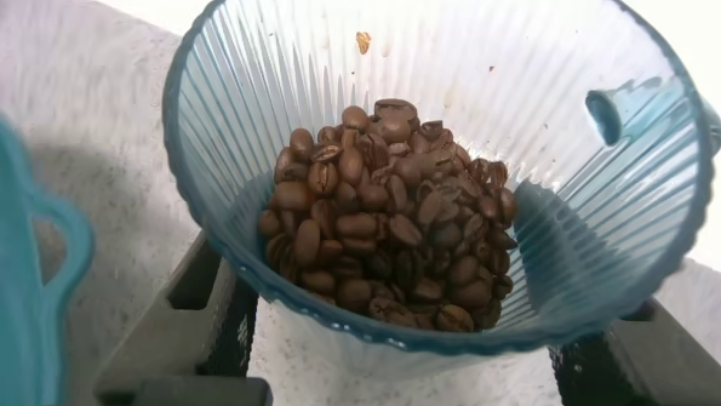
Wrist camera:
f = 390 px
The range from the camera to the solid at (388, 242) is 0.107 metres.
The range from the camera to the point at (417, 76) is 0.139 metres.
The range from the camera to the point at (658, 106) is 0.095 metres.
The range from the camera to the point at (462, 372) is 0.242 metres.
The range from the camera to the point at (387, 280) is 0.106 metres.
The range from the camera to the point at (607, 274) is 0.089 metres.
